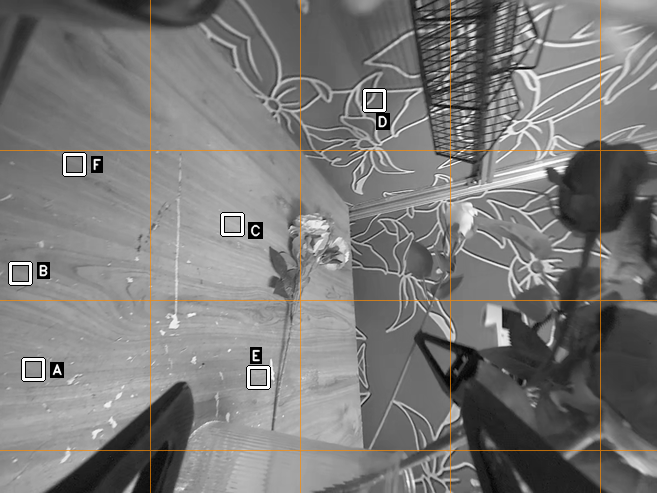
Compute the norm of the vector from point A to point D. Somewhere around 563 mm.
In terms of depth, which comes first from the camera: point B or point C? Looks like point B.
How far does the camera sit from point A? 179 mm, roughly.
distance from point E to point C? I get 194 mm.
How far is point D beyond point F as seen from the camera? Close to 314 mm.
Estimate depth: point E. Estimated at 372 mm.
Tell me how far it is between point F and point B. Approximately 85 mm.
